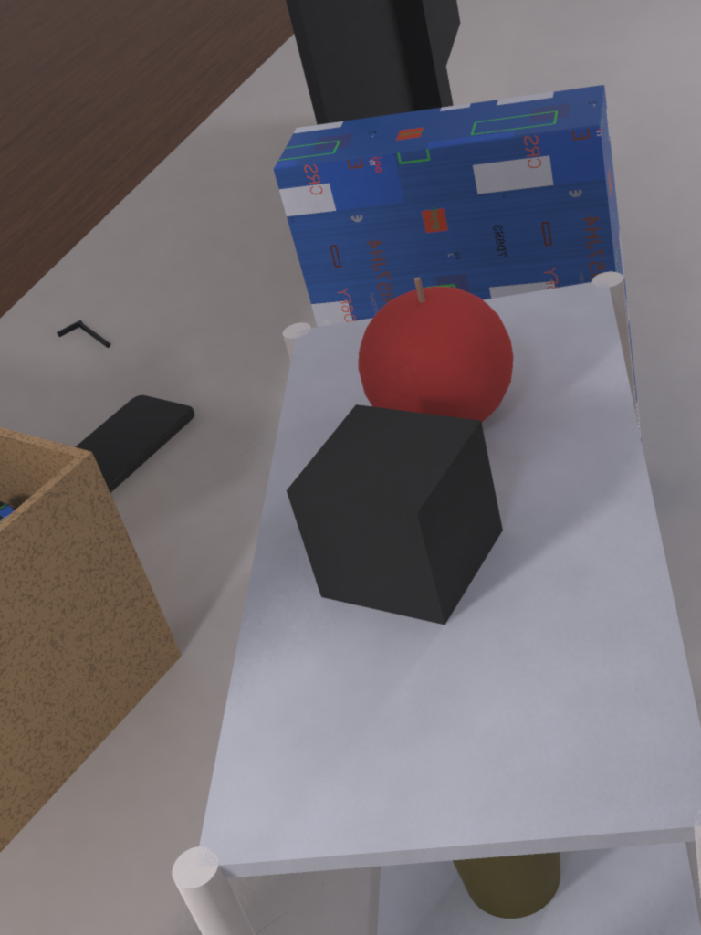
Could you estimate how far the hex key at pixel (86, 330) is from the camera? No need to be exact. Approximately 1.19 m.
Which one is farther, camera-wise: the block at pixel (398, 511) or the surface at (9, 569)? The surface at (9, 569).
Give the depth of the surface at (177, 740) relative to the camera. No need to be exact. Approximately 0.74 m.
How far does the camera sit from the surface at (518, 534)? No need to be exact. Approximately 0.45 m.
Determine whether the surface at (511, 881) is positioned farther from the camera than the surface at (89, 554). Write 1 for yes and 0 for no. 0
